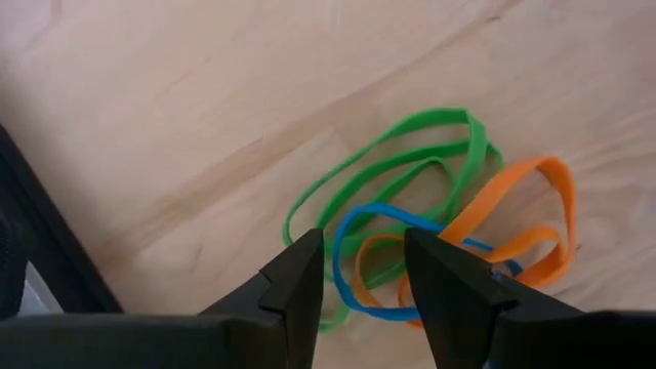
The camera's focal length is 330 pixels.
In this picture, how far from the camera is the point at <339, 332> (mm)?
129 mm.
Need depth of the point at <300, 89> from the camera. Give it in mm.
120 mm.
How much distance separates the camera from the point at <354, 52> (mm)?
116 mm.
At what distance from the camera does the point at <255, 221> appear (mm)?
129 mm.
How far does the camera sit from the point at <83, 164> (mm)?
137 mm.
